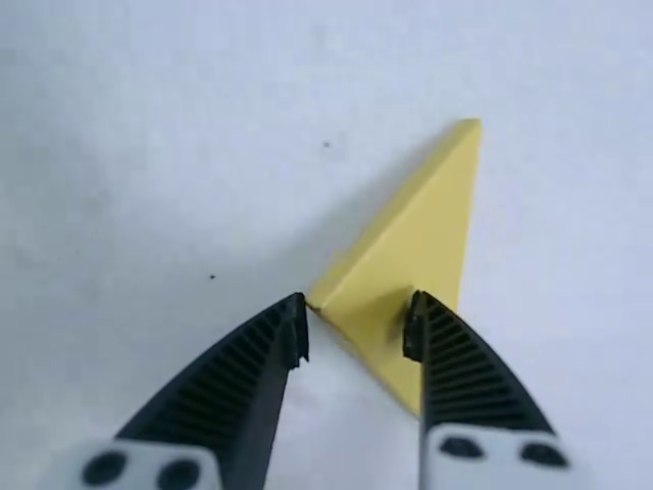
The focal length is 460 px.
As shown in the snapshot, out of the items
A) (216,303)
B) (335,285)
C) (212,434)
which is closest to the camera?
(212,434)

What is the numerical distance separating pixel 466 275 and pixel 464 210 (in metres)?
0.024

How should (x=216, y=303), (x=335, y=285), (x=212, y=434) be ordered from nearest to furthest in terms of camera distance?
1. (x=212, y=434)
2. (x=335, y=285)
3. (x=216, y=303)

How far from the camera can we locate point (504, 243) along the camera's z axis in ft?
0.525

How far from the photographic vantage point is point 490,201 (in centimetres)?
15.6

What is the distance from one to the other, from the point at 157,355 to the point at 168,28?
0.349 ft

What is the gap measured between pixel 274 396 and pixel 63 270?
0.090 m

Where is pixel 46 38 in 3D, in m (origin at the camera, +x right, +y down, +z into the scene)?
(-0.081, -0.059, 0.137)

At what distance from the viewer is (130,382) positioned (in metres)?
0.164

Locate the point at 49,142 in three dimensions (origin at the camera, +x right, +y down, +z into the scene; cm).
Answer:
(-8.4, -3.0, 14.4)

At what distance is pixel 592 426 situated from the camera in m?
0.177

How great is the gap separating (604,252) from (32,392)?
0.207m

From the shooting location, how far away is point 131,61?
13.9cm

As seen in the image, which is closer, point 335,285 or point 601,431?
point 335,285

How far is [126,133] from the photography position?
144 mm

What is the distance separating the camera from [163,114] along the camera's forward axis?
0.468 feet

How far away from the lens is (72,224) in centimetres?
15.0

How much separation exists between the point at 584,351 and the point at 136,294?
161 mm

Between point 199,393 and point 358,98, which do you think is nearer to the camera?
point 199,393

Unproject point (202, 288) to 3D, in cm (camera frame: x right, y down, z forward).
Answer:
(-4.0, 1.7, 15.6)

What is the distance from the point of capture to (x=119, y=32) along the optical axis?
137 millimetres

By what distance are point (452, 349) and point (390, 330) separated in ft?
0.132

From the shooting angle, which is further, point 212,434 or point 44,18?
point 44,18
